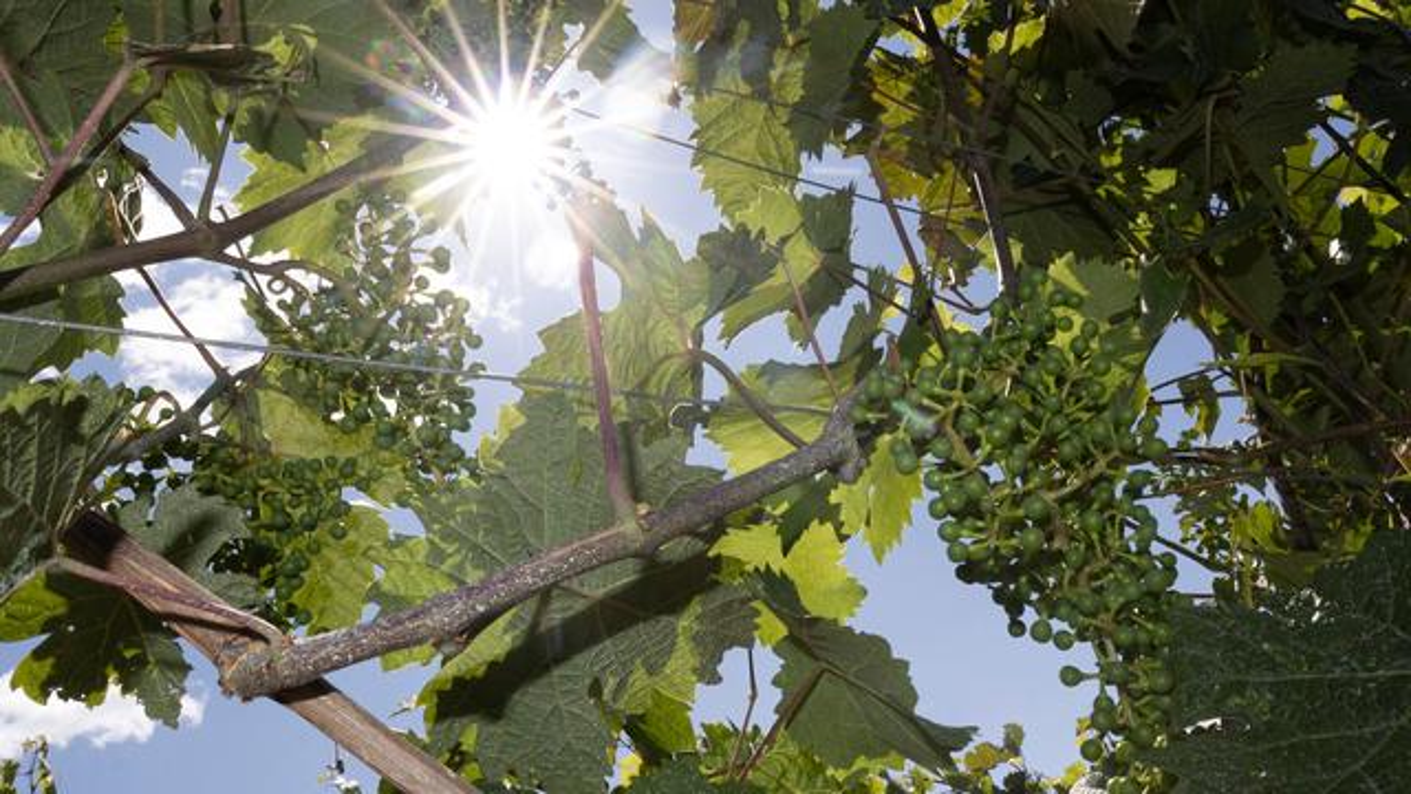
| camera depth of the grape stem @ (541, 570) | 56.0 cm |
| width of the grape stem @ (541, 570) | 1.1 cm |
| the green grape @ (1050, 492) depth (from camera) | 61.7 cm |
| the green grape @ (1050, 492) width | 8.4 cm |
